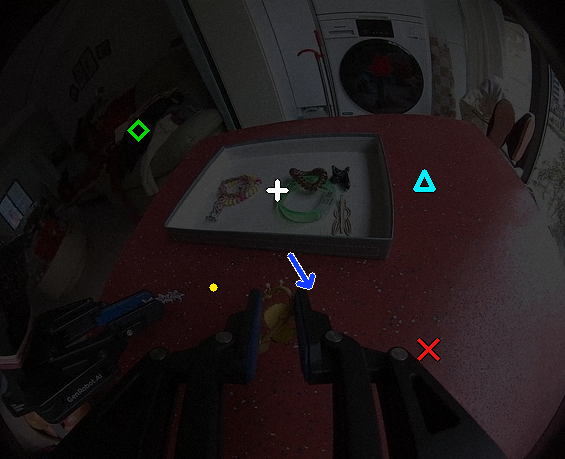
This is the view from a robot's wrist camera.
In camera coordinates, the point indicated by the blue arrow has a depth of 8.4 in.
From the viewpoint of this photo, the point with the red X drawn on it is 5.4 in away.
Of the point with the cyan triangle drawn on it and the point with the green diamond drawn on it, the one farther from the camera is the point with the green diamond drawn on it.
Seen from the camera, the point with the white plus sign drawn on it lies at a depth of 12.2 in.
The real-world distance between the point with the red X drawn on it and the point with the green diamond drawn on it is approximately 55.0 in.
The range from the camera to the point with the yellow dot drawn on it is 9.6 in.
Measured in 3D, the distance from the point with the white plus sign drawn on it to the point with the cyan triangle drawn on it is 8.6 in.
